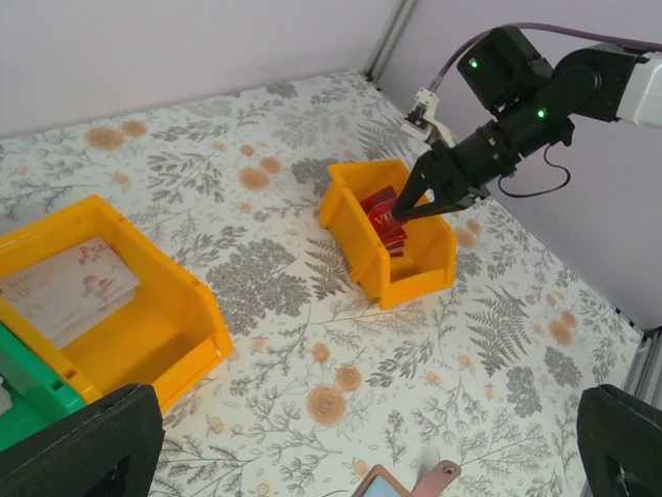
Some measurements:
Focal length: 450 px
Robot, is the green plastic bin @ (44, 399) under 40 cm from your finger tips? (Y/N)
Answer: Y
